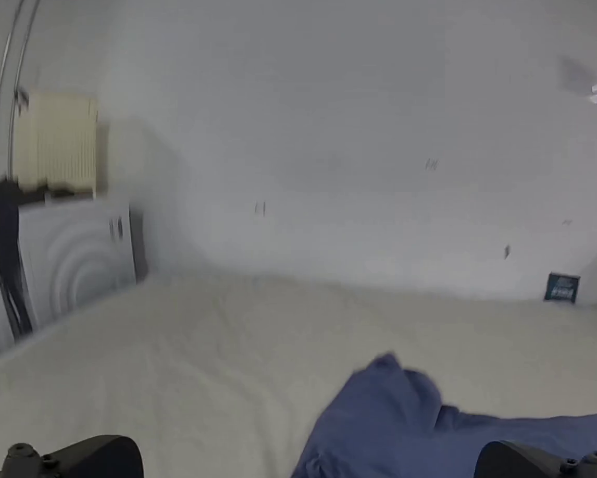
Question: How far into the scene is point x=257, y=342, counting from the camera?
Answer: The depth is 0.607 m.

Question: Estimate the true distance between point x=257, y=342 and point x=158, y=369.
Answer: Just about 0.218 m.

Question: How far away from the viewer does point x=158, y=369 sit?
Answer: It's roughly 0.487 m from the lens.

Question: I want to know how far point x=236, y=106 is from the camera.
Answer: It's 1.140 m away.

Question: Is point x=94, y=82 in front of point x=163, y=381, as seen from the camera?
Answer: Nope.

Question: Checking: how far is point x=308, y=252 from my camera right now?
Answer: It's about 1.152 m away.

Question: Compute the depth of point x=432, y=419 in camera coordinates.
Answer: Roughly 0.337 m from the viewpoint.

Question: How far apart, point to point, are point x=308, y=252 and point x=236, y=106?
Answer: Close to 0.667 m.

